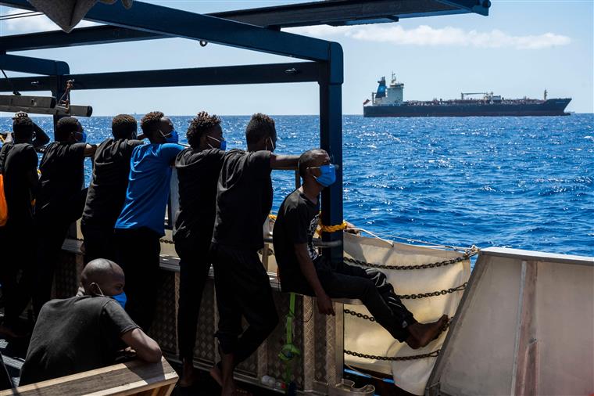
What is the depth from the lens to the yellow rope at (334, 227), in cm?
551.6
